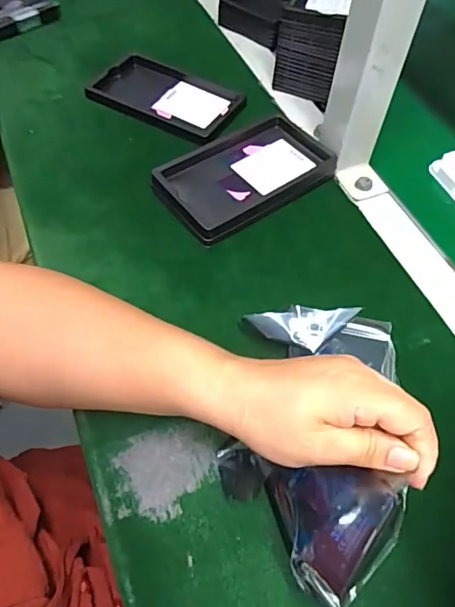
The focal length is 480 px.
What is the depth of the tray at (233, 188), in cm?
46.4
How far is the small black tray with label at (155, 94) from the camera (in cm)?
53.8
